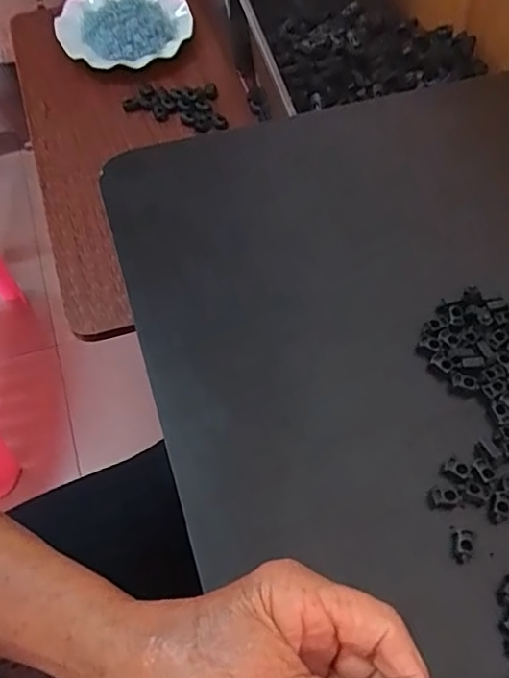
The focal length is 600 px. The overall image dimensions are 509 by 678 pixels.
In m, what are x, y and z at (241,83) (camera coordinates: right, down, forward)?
(-0.018, -0.362, 0.874)

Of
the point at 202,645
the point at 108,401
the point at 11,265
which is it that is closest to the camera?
the point at 202,645

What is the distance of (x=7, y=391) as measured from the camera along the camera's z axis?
122.1 cm

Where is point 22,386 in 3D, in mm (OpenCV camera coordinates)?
(-473, 98, 1227)

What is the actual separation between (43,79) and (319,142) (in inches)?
27.15

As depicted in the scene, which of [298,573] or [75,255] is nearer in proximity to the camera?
[298,573]

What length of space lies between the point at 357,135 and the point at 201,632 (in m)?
0.363

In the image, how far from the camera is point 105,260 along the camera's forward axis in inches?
27.33

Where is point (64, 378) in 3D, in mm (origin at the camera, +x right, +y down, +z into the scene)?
(-392, 83, 1242)

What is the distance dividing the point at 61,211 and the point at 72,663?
0.580m

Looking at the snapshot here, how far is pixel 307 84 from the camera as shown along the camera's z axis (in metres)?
0.671

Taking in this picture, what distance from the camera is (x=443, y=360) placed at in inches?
14.11

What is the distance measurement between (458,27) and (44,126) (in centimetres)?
57.9

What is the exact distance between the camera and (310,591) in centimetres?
23.3

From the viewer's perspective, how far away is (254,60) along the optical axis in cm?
83.5

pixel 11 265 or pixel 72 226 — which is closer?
pixel 72 226

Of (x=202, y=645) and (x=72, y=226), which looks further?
(x=72, y=226)

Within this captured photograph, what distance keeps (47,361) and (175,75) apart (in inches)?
25.39

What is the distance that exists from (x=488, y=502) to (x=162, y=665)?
0.187 m

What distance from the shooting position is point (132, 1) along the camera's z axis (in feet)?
3.031

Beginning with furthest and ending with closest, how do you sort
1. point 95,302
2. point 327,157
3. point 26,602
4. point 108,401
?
point 108,401 > point 95,302 > point 327,157 > point 26,602

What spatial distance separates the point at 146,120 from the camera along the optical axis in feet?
2.730

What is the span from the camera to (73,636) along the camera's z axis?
0.247 m
